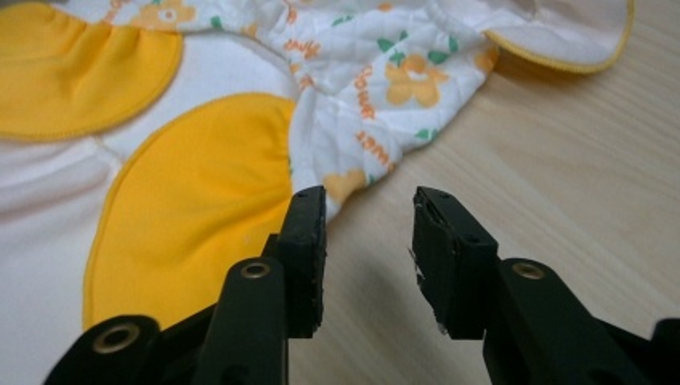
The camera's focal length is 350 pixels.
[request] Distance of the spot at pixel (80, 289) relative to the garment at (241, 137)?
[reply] 0.081 meters
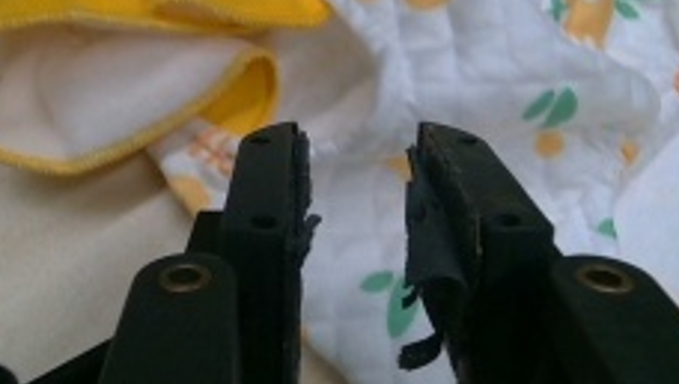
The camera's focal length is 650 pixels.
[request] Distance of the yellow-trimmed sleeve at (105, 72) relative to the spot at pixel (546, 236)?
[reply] 0.107 meters
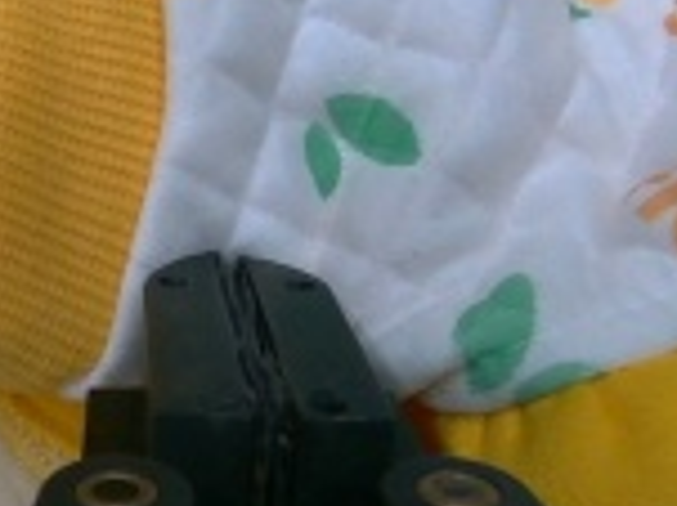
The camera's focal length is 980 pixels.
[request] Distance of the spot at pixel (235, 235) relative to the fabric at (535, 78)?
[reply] 0.033 meters
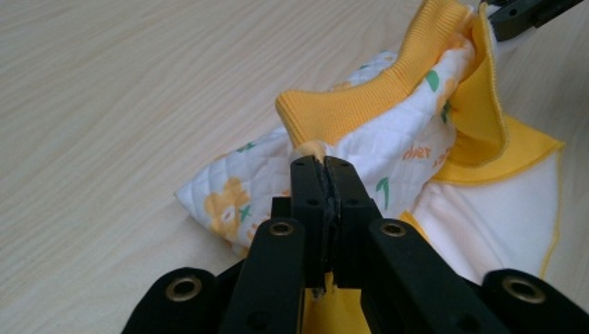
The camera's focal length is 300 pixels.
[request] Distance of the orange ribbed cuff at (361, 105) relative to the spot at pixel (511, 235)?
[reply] 0.148 meters
